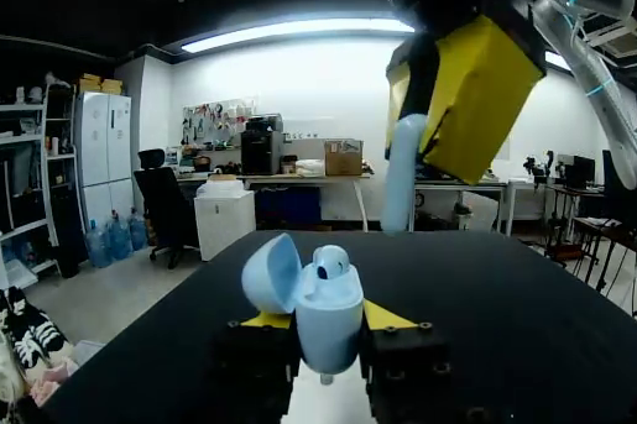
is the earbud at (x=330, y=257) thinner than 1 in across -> Yes
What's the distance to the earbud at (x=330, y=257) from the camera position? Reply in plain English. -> The earbud at (x=330, y=257) appears at a camera distance of 10.4 cm.
